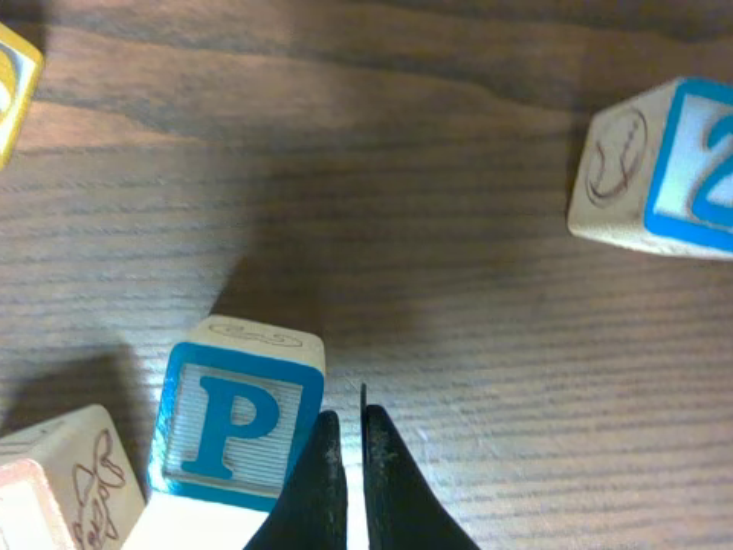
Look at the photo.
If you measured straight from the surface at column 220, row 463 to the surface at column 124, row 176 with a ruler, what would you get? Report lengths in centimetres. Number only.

7.0

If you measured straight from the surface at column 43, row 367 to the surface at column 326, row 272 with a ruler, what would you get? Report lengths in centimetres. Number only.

7.2

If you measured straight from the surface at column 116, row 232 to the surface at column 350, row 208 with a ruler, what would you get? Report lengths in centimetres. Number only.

5.6

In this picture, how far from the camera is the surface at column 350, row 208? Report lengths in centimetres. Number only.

12.0

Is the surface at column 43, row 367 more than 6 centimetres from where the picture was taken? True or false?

True

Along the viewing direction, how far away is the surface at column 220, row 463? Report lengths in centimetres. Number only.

9.1

